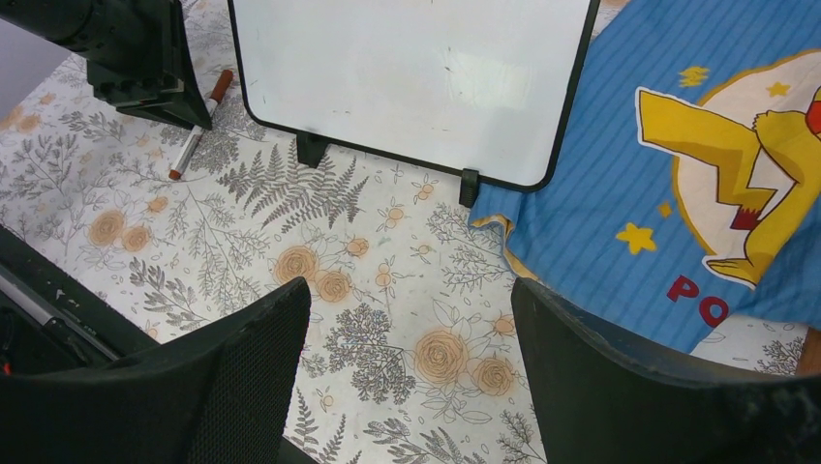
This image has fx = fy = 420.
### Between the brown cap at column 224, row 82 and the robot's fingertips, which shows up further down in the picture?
the robot's fingertips

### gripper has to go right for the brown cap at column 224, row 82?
no

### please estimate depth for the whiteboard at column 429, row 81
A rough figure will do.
32 centimeters

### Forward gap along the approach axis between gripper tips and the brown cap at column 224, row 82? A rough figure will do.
35 centimeters

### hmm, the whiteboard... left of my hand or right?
right

